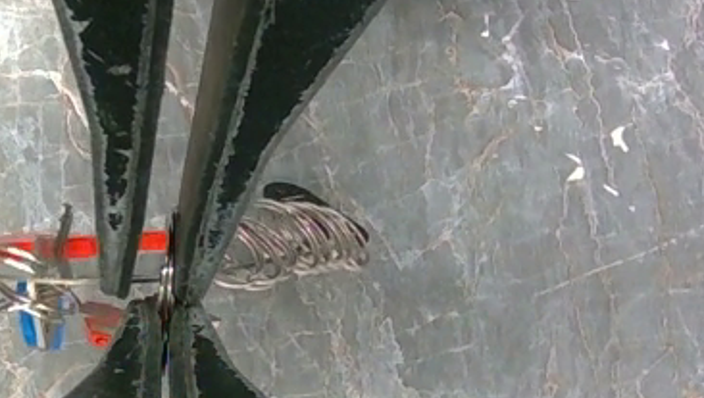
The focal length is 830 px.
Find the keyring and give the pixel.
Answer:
(299, 241)

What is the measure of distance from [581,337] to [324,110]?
0.150 meters

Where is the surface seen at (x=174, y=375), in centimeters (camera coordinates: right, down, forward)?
(-2.3, 2.3, 10.5)

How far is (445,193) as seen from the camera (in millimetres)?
362

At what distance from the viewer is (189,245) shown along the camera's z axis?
125 mm

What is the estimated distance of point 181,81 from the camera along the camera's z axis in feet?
1.062

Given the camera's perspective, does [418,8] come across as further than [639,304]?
No

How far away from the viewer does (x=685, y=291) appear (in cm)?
40.1

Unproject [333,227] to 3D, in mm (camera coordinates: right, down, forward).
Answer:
(-9, 11, 334)

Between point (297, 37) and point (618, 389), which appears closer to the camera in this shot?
point (297, 37)

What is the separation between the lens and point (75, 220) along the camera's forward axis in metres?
0.308

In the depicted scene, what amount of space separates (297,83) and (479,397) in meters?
0.288

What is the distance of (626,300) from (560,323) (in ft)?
0.106

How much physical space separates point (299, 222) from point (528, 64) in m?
0.124

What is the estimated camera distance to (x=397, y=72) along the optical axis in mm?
354

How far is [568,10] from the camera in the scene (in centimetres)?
38.1

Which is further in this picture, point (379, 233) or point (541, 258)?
point (541, 258)

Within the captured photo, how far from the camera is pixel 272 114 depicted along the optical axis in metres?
0.106
